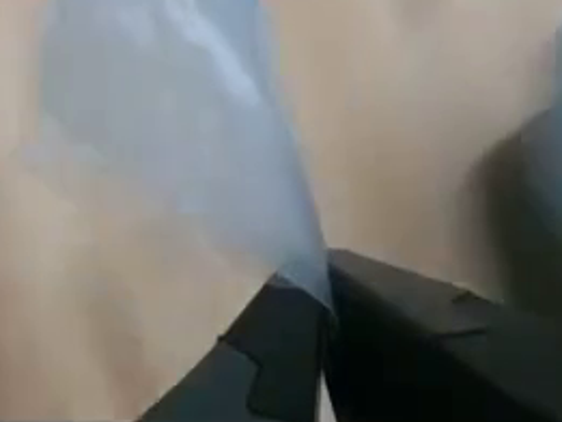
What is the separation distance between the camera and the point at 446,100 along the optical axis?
383 millimetres

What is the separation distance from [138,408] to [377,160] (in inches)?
6.71

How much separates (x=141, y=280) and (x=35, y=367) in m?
0.060

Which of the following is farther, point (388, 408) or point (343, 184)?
point (343, 184)

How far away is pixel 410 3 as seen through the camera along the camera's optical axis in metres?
0.384

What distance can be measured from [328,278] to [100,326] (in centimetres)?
24.8

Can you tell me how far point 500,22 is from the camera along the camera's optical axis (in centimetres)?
39.9

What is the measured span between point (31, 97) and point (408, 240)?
0.662ft

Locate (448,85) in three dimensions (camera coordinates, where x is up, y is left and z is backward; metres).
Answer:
(0.070, -0.092, -0.384)

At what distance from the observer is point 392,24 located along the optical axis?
14.95 inches

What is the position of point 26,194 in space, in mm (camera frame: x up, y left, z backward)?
(8, 119, -319)

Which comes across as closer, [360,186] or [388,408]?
[388,408]

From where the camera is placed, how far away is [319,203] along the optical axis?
35.7 centimetres

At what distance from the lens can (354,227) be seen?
1.182 feet

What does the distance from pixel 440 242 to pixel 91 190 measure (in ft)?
0.593

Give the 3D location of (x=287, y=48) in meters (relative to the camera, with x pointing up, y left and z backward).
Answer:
(0.086, -0.003, -0.361)

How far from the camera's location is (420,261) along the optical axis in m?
0.368

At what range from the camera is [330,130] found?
363mm

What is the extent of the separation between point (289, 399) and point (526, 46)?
0.381 metres

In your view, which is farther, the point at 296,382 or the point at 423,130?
the point at 423,130

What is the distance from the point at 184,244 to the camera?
337 mm
